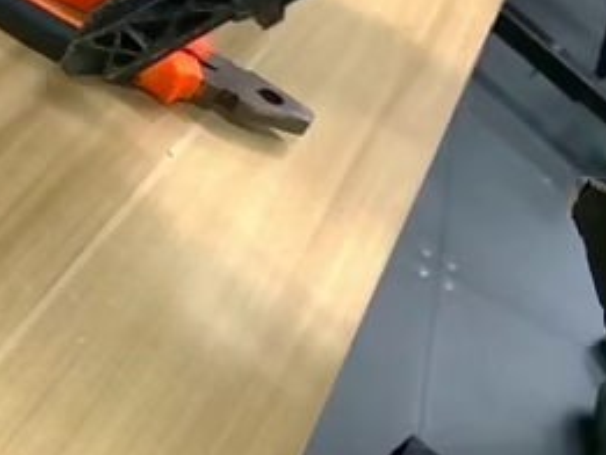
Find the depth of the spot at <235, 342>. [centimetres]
32.2 centimetres
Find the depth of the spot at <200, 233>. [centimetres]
34.7 centimetres
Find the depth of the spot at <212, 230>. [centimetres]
35.1 centimetres
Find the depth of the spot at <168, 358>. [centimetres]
30.5 centimetres
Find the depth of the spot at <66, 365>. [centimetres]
28.6 centimetres
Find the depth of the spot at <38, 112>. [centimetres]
34.9 centimetres
